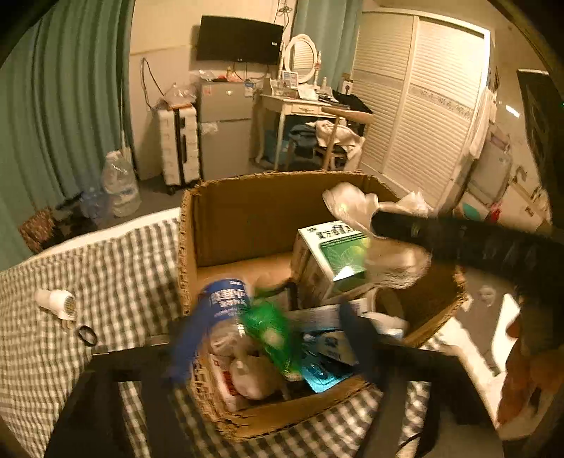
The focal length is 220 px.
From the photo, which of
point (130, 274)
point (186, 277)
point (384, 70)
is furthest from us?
point (384, 70)

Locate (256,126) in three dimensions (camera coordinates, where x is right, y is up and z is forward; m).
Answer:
(-0.165, 1.067, 1.808)

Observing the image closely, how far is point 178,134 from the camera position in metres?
1.24

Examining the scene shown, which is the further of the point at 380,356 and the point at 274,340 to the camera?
the point at 274,340

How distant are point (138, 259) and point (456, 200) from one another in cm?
213.1

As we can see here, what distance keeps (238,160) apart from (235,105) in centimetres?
46.2

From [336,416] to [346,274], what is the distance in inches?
6.88

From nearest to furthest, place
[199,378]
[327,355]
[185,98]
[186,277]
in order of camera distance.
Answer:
[199,378] → [186,277] → [327,355] → [185,98]

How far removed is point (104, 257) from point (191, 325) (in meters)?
0.33

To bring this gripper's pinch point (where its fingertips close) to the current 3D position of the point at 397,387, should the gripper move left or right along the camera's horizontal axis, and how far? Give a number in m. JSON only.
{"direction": "right", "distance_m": 0.043}

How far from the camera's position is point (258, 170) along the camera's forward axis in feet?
6.14

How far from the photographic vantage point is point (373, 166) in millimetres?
2071

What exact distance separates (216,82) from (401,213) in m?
1.60

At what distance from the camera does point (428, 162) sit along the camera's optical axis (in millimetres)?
1509

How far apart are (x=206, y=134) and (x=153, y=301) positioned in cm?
139.7

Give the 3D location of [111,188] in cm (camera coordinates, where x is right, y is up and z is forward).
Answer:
(-105.4, 34.2, 108.6)

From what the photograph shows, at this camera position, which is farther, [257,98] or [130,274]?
[257,98]

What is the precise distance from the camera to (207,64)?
4.101 feet

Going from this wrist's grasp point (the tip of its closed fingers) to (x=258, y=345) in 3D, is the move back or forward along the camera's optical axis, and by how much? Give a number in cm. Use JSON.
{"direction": "forward", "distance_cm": 5.7}

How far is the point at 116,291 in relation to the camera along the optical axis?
0.26 meters

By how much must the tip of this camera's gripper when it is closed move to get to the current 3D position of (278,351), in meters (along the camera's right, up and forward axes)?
(0.004, -0.061, 0.043)

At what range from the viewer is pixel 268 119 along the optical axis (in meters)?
1.70

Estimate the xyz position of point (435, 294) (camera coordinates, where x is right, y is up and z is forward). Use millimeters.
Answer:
(200, -66, 209)

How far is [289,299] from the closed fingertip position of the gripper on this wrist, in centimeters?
11.5

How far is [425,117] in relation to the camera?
1.35 metres

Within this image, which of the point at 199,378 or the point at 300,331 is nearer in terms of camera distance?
the point at 199,378

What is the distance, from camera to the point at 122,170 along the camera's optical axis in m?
1.09
